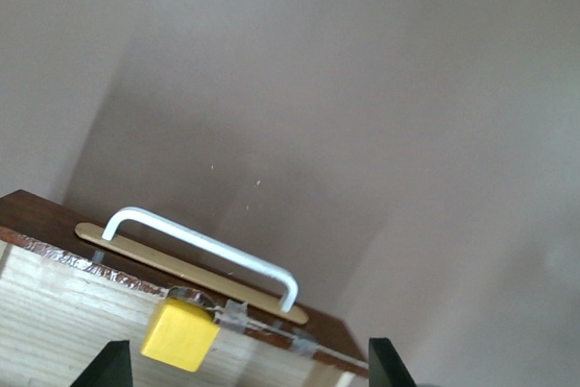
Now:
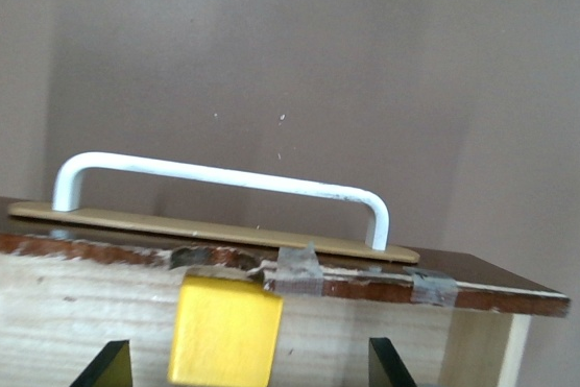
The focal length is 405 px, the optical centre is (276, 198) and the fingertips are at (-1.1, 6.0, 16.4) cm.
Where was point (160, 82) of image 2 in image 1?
[178, 133]
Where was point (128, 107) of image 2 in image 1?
[151, 143]
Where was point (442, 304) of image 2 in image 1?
[305, 355]
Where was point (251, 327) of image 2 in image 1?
[197, 337]
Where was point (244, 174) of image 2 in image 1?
[221, 245]
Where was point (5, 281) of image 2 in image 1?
[47, 261]
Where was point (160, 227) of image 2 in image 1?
[162, 266]
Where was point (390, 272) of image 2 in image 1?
[284, 330]
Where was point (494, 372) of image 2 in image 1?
out of view
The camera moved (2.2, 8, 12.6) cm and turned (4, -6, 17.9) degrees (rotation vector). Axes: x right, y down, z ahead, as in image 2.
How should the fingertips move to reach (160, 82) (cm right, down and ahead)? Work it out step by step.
Same point in image 1: (178, 133)
Lens distortion: small
With the camera's turn undone = (178, 133) rotated by (-4, 6, -17.9) degrees = (211, 188)
Parallax in y = 188 − 82 = 106 px
Pixels from centre = 188 − 198 = -10 px
Depth = (focal length × move down − pixels from centre × move ahead) ÷ parallax = (405 × 8 − (-10) × 12.6) ÷ 106 = (3240 − (-126)) ÷ 106 = 3366 ÷ 106 = 31.8 cm
Right of the camera = (x − centre x) × depth ÷ focal length = (160 − 276) × 31.8 ÷ 405 = -9.1 cm
Down from the camera = (y − centre y) × depth ÷ focal length = (82 − 198) × 31.8 ÷ 405 = -9.1 cm
Offset = (right, down, depth) − fingertips = (-9.1, -9.1, 31.8) − (-1.1, 6.0, 16.4) = (-8.0, -15.1, 15.4) cm
Would closing now pinch that exact spot? no
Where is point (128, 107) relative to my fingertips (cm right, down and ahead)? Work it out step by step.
Same point in image 1: (151, 143)
Lens distortion: small
With the camera's turn undone = (151, 143) rotated by (-4, 6, -17.9) degrees = (190, 206)
Parallax in y = 206 − 107 = 99 px
Pixels from centre = 206 − 198 = 8 px
Depth = (focal length × move down − pixels from centre × move ahead) ÷ parallax = (405 × 8 − 8 × 12.6) ÷ 99 = (3240 − 100.8) ÷ 99 = 3139.2 ÷ 99 = 31.7 cm
Right of the camera = (x − centre x) × depth ÷ focal length = (128 − 276) × 31.7 ÷ 405 = -11.6 cm
Down from the camera = (y − centre y) × depth ÷ focal length = (107 − 198) × 31.7 ÷ 405 = -7.1 cm
Offset = (right, down, depth) − fingertips = (-11.6, -7.1, 31.7) − (-1.1, 6.0, 16.4) = (-10.5, -13.1, 15.3) cm
Would closing now pinch that exact spot? no
